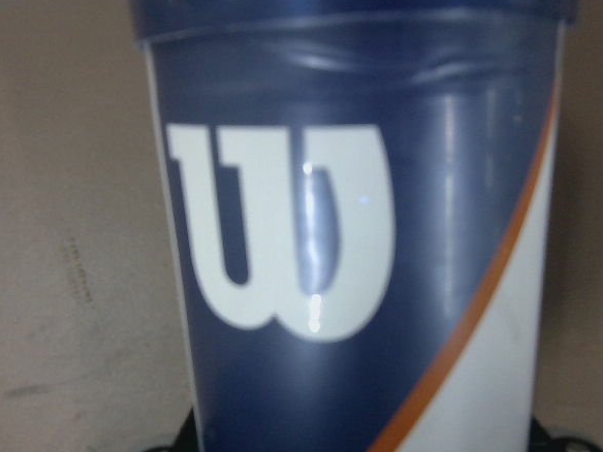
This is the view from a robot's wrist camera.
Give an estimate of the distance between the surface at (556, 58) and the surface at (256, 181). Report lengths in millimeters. That's roughly 72 millimeters.
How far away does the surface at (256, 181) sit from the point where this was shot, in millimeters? Looks like 88 millimeters.
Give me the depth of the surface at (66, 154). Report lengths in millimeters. 136 millimeters from the camera.
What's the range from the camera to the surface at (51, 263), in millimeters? Approximately 144 millimeters.
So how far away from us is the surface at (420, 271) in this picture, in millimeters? The camera is 90 millimeters from the surface at (420, 271).
